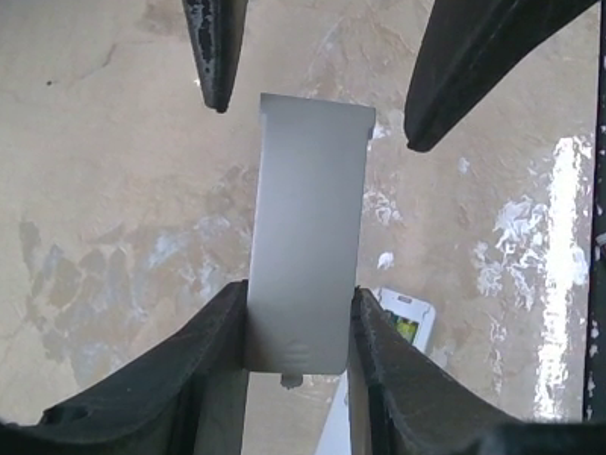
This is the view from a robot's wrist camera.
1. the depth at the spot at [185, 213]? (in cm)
35.9 centimeters
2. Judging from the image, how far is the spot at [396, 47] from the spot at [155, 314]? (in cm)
21.6 centimeters
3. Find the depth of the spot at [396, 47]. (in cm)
36.0 centimeters
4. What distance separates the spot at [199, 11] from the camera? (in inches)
3.8 inches
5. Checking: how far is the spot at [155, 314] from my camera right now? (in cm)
34.6 centimeters
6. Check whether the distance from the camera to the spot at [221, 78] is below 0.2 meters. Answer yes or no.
yes
